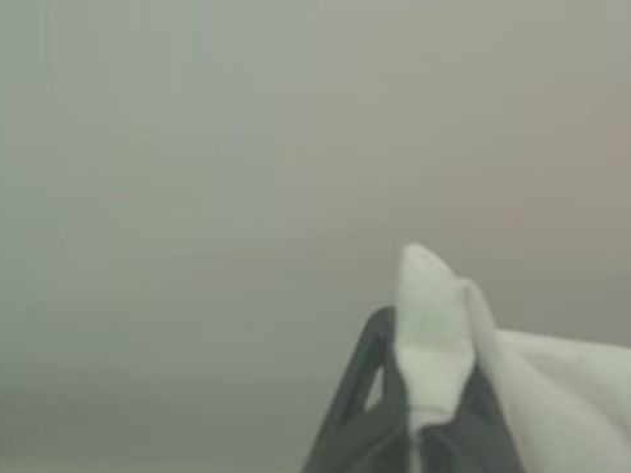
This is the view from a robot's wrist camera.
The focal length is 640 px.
**Question:** Please tell me the depth of point (x=20, y=154) as seen from the camera. Tell me briefly.
**Answer:** Looks like 32.0 cm.

**Question:** Depth of point (x=517, y=101) from the viewer? Tell me briefly.
**Answer:** Maybe 26.9 cm.

**Question:** Please tell me the depth of point (x=467, y=224) as seen from the camera. Answer in a sentence.
**Answer:** It's roughly 30.4 cm from the lens.

**Question:** If you stretched a string from point (x=389, y=223) straight to point (x=228, y=406), how long would it be? Answer in a sentence.
**Answer:** That's roughly 16.3 cm.

**Question:** How far is it from point (x=20, y=154) over to point (x=467, y=224)? Tell me briefly.
**Answer:** Roughly 20.8 cm in a straight line.

**Question:** What's the depth to point (x=454, y=131)? Tell me briefly.
**Answer:** 28.0 cm or so.

**Question:** Of point (x=389, y=223) and point (x=228, y=406), is the latter farther from the camera? Return a boolean.
**Answer:** True

**Question:** Is the gap between the camera and point (x=126, y=91) smaller than 50 cm? Return a boolean.
**Answer:** True

